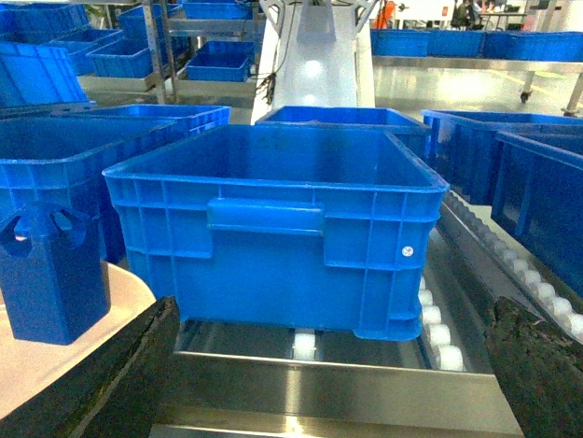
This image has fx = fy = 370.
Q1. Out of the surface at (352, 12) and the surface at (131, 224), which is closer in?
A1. surface at (131, 224)

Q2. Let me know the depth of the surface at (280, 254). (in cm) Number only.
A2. 35.4

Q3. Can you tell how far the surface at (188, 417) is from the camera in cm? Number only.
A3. 34.8

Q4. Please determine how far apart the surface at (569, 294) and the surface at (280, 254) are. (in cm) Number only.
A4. 45.1

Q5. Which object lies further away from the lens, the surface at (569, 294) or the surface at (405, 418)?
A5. surface at (569, 294)

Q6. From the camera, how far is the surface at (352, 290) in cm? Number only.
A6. 36.3

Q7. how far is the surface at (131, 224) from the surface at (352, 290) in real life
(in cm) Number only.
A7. 22.3

